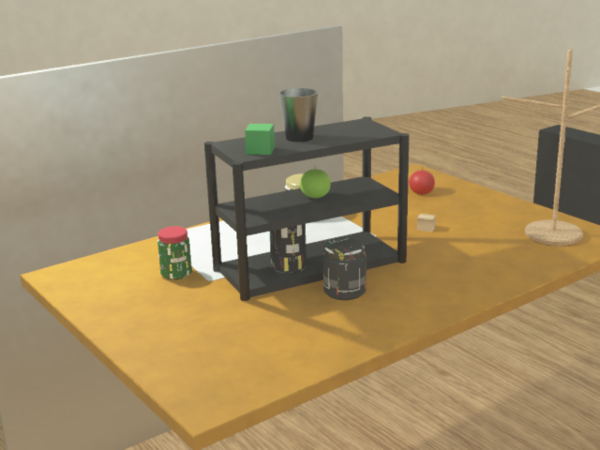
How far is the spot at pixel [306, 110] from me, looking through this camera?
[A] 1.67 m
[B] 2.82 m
[A]
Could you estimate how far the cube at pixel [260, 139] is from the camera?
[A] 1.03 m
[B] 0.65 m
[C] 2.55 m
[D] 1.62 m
[D]
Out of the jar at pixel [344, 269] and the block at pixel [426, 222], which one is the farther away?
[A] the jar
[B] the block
[B]
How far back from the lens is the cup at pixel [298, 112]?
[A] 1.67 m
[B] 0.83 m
[A]
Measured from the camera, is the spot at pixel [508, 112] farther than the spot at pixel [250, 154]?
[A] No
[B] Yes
[B]
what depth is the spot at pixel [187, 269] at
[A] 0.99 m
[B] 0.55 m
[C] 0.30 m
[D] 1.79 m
[D]
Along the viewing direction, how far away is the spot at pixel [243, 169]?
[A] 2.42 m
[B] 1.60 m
[B]
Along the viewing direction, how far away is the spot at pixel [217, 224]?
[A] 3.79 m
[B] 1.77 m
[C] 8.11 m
[B]
